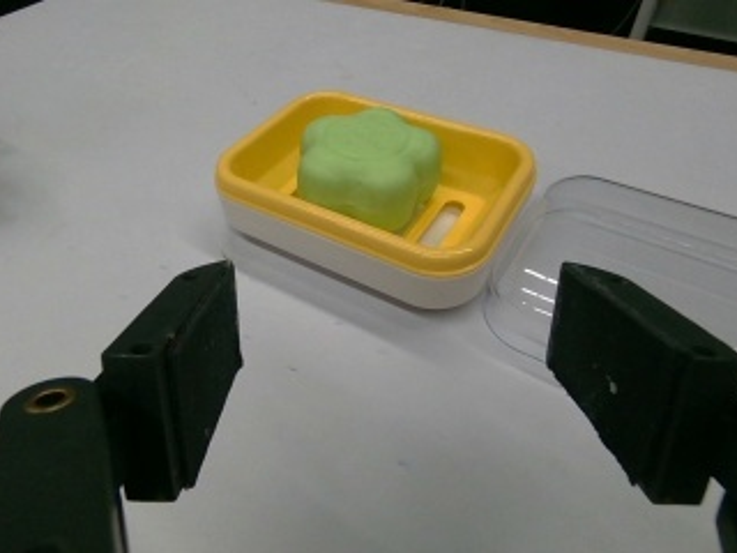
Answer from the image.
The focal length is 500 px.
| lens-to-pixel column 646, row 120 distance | 305 millimeters |
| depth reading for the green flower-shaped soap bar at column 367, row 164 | 204 millimeters |
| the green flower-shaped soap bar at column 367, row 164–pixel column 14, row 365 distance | 163 millimeters |
